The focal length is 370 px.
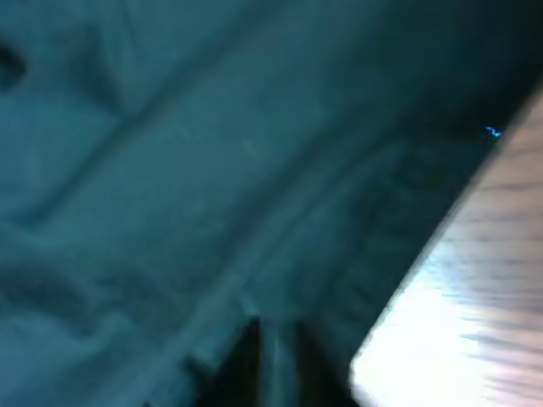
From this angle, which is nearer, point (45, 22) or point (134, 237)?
point (45, 22)

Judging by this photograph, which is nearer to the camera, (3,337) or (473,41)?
(473,41)

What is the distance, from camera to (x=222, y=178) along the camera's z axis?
0.505 ft

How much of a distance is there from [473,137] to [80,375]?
0.254 meters

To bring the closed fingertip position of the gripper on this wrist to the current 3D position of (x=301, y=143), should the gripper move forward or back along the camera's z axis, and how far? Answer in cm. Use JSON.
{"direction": "forward", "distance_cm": 4.1}

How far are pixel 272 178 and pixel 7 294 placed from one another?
0.192 m

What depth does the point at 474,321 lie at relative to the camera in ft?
0.447

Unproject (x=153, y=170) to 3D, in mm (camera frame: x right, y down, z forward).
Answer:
(-52, -15, 162)

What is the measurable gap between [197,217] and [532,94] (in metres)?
0.131

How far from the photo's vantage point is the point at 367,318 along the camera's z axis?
0.155m

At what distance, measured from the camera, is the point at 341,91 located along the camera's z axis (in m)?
0.123

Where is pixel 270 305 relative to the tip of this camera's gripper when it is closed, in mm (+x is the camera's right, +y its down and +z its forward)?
(-1, 13, 76)

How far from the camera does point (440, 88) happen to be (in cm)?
11.2

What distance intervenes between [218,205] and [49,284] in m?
0.126

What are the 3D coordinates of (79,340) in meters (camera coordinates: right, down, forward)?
(-0.116, 0.083, 0.222)

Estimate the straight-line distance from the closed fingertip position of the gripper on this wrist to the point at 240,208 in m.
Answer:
0.071

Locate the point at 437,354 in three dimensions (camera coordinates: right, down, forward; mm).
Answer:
(68, 62, 149)

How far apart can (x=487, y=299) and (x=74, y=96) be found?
0.614 feet

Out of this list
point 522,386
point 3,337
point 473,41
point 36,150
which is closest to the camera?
point 473,41

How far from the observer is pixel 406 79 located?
114 millimetres

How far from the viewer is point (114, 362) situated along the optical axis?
8.67 inches

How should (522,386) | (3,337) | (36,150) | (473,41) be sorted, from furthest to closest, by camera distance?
(3,337) → (36,150) → (522,386) → (473,41)

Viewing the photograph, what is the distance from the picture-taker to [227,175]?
0.153 meters

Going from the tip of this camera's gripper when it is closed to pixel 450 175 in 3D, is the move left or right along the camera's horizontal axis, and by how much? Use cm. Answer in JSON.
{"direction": "right", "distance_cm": 5.9}

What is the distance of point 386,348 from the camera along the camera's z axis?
0.520 feet

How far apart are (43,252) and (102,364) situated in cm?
7.8

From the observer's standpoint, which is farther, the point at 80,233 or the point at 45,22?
the point at 80,233
